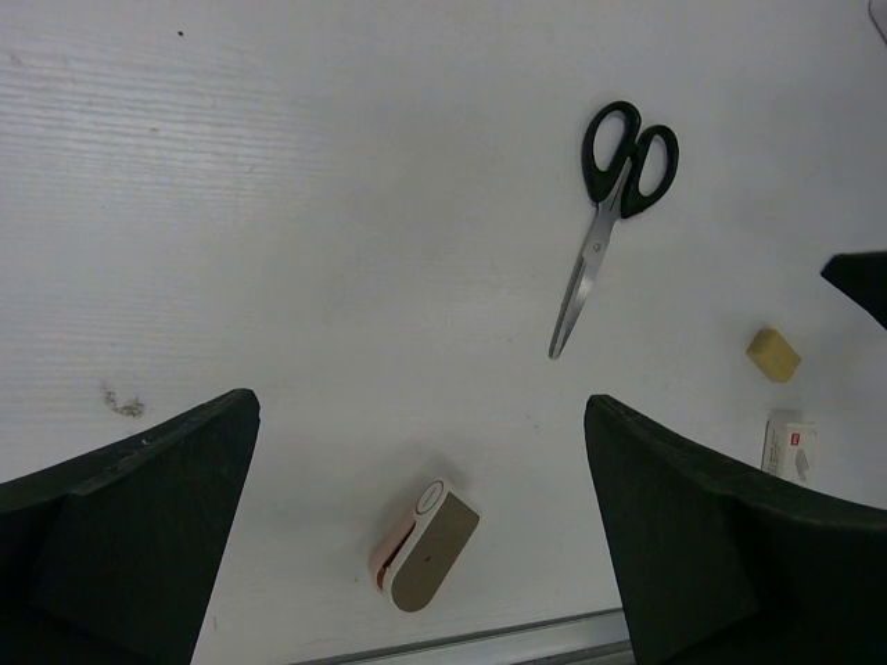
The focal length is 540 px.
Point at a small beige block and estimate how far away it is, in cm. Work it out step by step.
Pixel: (774, 356)
Edges: (755, 337), (792, 374)
Apparent size = √((792 - 755)² + (374 - 337)²) = 52 px
True size ≈ 3.6 cm
Depth = focal length · true size / apparent size = 540 · 3.6 / 52 = 37.4 cm
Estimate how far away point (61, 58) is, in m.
0.235
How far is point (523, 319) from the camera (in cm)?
31.3
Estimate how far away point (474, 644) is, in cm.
31.6
